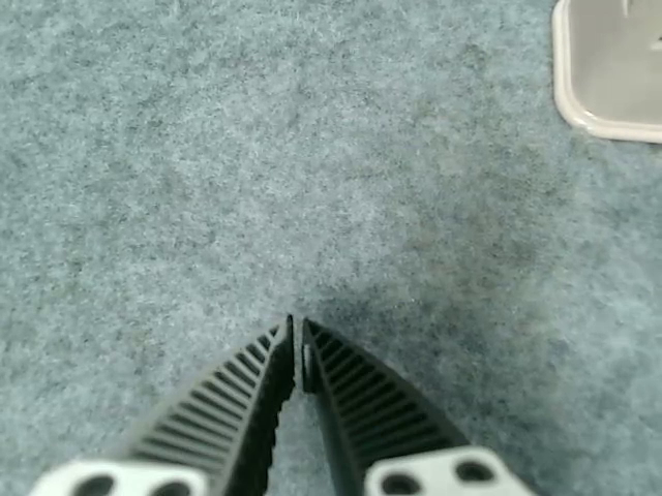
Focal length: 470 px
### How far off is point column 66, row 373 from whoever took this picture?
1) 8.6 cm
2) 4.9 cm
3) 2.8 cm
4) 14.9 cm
4

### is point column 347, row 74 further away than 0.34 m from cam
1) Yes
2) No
2

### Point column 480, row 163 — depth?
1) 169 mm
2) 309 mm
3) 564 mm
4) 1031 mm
1

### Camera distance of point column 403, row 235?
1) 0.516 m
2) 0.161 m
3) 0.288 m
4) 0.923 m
2

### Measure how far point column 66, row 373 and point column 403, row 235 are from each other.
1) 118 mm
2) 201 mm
1

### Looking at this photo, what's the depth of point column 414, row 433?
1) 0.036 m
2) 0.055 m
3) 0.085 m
3

